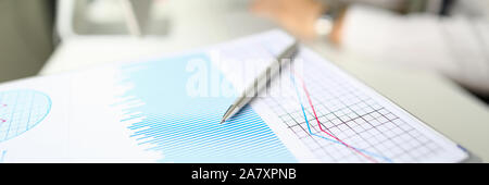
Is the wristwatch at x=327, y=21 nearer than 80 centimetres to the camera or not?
yes
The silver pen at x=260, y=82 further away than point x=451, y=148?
yes
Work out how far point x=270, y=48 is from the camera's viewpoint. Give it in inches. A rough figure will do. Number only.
18
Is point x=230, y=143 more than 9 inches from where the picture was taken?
yes
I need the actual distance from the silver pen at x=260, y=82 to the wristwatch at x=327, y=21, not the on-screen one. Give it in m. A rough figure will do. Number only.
0.26
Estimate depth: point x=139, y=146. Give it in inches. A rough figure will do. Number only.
12
